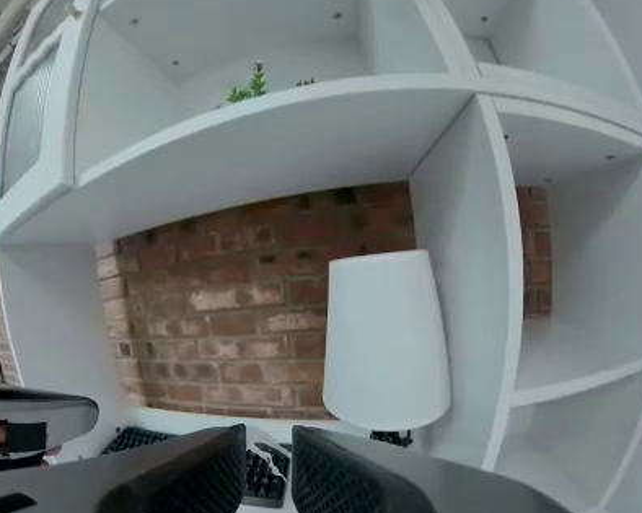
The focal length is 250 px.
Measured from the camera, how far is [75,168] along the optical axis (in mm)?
201

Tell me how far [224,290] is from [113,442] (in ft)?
1.52

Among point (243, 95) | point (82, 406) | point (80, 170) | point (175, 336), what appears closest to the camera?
point (82, 406)

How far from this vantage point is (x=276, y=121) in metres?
0.21

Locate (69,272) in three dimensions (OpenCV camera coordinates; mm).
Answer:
(-539, 6, 371)

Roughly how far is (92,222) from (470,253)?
530mm

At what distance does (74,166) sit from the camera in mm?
199

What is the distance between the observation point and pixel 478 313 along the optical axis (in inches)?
8.67

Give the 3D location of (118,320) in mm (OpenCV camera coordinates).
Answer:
(-546, 152, 512)

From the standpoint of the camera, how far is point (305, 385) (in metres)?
0.48

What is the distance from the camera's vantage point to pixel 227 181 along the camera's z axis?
318 millimetres

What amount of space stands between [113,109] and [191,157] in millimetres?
201

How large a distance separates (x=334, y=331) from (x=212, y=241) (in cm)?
36.2

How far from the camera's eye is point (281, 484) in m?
0.29

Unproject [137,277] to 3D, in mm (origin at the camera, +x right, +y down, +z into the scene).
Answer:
(-453, 36, 511)

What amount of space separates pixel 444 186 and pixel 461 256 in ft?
0.27

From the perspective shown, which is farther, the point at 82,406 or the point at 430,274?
the point at 430,274

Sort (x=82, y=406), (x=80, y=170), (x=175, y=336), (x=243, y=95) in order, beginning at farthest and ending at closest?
1. (x=175, y=336)
2. (x=243, y=95)
3. (x=80, y=170)
4. (x=82, y=406)

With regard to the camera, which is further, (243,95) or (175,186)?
(243,95)

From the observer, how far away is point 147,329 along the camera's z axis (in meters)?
0.51

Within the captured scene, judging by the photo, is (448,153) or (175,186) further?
(175,186)

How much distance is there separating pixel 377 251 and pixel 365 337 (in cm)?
27.0

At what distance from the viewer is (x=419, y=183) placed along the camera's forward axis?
357 mm
